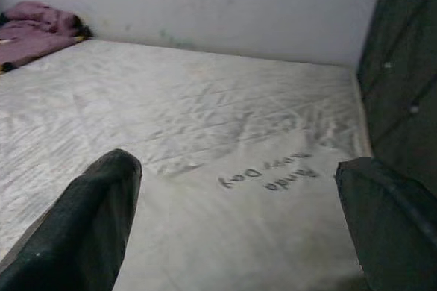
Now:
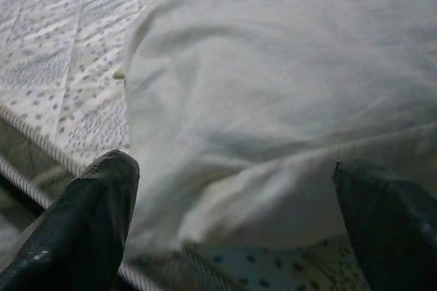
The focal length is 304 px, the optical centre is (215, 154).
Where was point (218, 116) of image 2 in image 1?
out of view
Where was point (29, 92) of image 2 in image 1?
out of view
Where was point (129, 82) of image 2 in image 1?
out of view
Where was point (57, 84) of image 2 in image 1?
out of view
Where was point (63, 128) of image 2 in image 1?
out of view
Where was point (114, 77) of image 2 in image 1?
out of view
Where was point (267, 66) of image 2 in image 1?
out of view
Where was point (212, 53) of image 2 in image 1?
out of view
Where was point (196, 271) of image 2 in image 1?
out of view
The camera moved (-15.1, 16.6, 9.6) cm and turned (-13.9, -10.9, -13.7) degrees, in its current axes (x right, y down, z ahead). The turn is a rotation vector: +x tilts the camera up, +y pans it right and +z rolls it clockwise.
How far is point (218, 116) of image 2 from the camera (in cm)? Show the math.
Same point in image 1: out of view, so can't triangulate
Estimated depth ≈ 15.4 cm
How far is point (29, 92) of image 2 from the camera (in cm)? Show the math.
Same point in image 1: out of view, so can't triangulate
Estimated depth ≈ 37.1 cm
